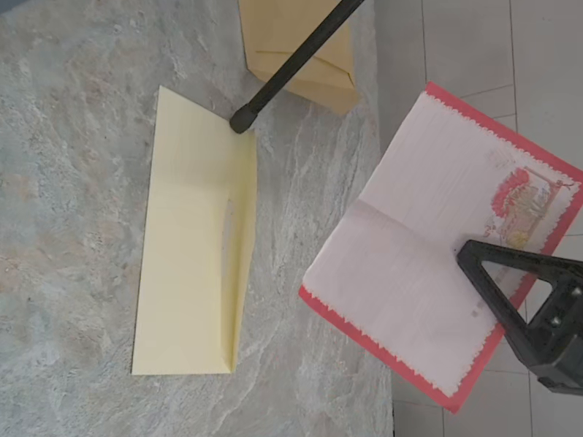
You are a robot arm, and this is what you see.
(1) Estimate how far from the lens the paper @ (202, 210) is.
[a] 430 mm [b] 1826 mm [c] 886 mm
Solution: [a] 430 mm
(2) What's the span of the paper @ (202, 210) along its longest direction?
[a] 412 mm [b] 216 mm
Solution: [b] 216 mm
